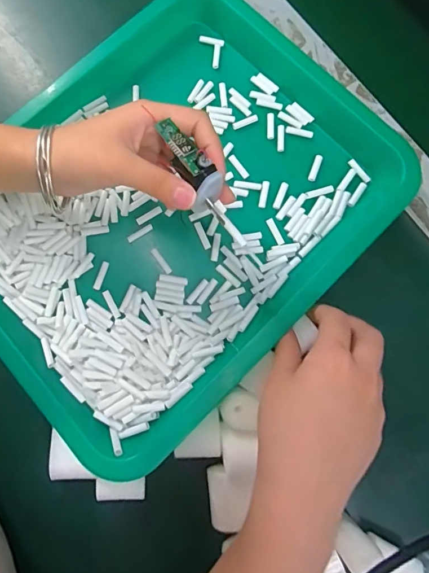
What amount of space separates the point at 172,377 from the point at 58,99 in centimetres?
23.4

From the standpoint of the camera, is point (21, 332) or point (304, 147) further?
point (304, 147)

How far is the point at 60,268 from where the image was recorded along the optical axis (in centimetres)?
29.7

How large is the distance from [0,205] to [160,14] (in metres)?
0.21

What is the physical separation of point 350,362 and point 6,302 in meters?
0.24

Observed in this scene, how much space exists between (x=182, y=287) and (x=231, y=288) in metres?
0.04

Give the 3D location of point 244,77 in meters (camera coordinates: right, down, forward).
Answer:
(0.026, -0.187, 0.323)

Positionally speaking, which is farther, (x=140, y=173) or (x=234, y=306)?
(x=234, y=306)

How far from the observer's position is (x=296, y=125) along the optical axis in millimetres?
327

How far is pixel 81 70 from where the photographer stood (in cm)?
27.8

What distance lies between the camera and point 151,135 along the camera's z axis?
23.1 cm

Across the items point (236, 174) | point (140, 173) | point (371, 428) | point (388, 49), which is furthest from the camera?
point (388, 49)

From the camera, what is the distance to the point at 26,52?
29.9 cm

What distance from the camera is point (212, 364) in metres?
0.30

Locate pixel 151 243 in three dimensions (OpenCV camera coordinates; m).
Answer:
(-0.053, -0.038, 0.311)

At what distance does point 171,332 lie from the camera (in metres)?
0.31

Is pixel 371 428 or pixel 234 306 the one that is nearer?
pixel 371 428

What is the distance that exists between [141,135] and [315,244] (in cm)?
16.9

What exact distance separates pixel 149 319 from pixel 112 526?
14.3 cm

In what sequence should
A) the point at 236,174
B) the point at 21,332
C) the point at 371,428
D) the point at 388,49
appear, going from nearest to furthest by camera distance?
the point at 371,428 < the point at 21,332 < the point at 236,174 < the point at 388,49

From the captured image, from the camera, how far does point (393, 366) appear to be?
332 mm

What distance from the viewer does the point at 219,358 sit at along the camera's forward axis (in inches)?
11.84

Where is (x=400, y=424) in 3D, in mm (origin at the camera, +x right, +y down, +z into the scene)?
(128, 91, 333)
